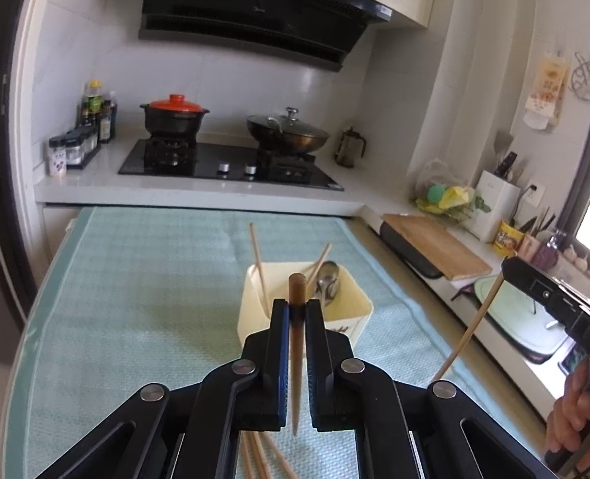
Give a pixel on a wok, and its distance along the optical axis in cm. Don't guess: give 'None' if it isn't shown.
(288, 131), 92.7 centimetres
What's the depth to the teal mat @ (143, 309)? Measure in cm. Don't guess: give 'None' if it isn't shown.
Its depth is about 44.1 centimetres.
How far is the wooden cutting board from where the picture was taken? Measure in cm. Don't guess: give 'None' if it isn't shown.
It's about 74.5 centimetres away.
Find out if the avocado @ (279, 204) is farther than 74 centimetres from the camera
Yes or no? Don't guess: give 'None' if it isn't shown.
None
